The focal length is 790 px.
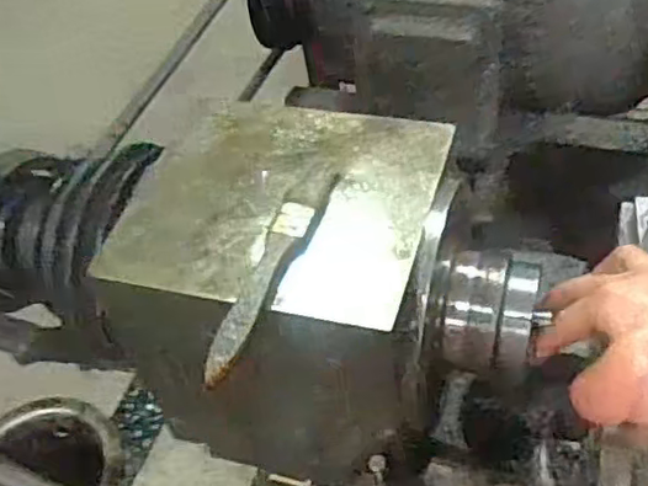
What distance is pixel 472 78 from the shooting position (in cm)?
63.0

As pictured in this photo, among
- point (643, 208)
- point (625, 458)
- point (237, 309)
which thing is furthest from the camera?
point (643, 208)

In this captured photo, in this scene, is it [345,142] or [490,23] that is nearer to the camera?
[345,142]

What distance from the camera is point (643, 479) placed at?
448 mm

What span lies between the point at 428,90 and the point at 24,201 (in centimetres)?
32.7

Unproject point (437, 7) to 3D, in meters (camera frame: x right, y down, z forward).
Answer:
(0.093, -0.191, 0.637)

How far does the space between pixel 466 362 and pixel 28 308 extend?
303mm

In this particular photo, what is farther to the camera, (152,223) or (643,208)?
(643,208)

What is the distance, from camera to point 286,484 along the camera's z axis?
2.082 feet

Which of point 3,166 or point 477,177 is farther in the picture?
point 477,177

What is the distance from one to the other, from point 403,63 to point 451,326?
28.8 centimetres

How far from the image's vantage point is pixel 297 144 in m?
0.485

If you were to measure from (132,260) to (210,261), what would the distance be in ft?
0.158

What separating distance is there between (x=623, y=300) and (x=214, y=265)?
0.694ft

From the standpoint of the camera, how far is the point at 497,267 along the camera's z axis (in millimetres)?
454

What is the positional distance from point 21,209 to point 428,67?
1.084ft

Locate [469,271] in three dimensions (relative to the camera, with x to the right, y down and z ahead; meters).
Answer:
(0.084, 0.016, 0.452)

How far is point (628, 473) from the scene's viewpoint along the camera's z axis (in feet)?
1.462

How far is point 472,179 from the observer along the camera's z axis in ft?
2.424

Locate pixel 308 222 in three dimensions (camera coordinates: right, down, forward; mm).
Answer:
(-8, -12, 433)

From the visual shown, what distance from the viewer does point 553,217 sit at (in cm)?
75.1

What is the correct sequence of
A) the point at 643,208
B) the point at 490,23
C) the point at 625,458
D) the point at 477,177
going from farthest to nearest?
the point at 477,177 > the point at 490,23 > the point at 643,208 > the point at 625,458

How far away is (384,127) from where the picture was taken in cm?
48.7
